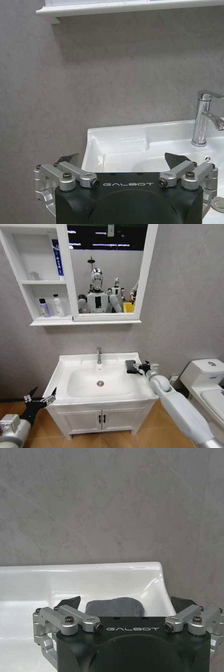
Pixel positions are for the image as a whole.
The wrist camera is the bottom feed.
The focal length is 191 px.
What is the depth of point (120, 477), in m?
0.323
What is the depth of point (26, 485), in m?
0.322
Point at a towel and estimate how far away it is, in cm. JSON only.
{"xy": [114, 607], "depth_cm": 29.8}
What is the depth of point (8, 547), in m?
0.367
